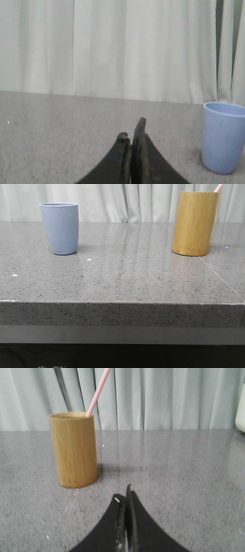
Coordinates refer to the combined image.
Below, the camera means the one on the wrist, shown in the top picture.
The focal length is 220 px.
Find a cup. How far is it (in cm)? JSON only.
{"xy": [224, 136], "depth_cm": 35.3}
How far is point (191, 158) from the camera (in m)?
0.423
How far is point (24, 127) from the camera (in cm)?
51.0
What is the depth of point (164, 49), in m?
0.758
